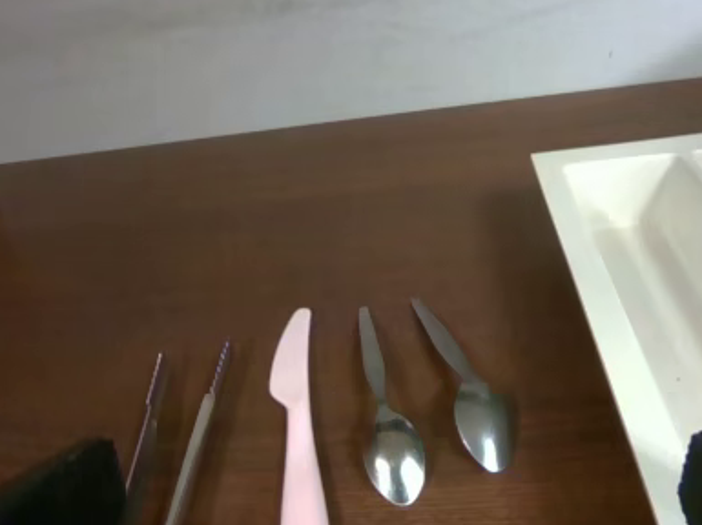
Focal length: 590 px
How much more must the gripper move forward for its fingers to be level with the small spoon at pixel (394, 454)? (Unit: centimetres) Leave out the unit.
13.1
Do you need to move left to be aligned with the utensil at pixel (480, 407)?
No.
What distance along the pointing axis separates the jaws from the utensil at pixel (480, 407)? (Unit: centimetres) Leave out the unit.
15.1
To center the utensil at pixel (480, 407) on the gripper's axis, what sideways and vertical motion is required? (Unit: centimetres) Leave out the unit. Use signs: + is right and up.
3.6, -11.7
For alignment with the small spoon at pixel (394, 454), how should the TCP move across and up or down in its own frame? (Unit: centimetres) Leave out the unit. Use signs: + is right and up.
-0.5, -12.7
